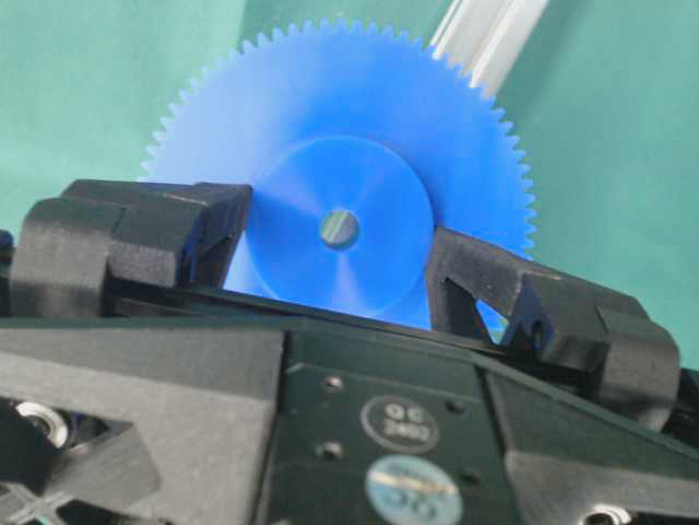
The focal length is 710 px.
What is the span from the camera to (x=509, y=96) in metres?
0.30

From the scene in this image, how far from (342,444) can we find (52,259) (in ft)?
0.20

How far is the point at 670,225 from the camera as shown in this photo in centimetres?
31.4

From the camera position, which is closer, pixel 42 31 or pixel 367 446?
pixel 367 446

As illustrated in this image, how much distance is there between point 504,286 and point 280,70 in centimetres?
7.5

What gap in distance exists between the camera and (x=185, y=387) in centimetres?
8.6

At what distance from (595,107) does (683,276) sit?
8.7 centimetres

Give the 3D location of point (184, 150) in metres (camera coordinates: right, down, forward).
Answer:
(-0.040, -0.030, 0.177)

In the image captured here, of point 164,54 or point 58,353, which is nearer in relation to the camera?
point 58,353

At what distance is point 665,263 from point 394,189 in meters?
0.19

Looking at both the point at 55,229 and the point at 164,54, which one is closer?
the point at 55,229

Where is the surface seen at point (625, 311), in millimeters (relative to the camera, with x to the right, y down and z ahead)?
(52, 7, 131)

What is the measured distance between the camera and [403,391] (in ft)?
0.29

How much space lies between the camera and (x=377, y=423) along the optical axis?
0.08 meters

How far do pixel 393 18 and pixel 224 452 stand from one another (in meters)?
0.24

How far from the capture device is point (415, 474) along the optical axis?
0.08m

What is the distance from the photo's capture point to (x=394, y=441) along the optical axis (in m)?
0.08

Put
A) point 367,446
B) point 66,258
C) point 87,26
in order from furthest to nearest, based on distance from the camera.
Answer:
point 87,26 > point 66,258 > point 367,446

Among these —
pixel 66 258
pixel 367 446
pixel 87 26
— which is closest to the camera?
pixel 367 446

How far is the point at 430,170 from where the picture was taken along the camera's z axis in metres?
0.18

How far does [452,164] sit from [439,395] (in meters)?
0.10

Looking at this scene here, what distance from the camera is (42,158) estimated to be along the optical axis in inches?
11.43

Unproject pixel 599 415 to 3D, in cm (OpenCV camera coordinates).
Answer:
(3.5, 2.0, 9.9)
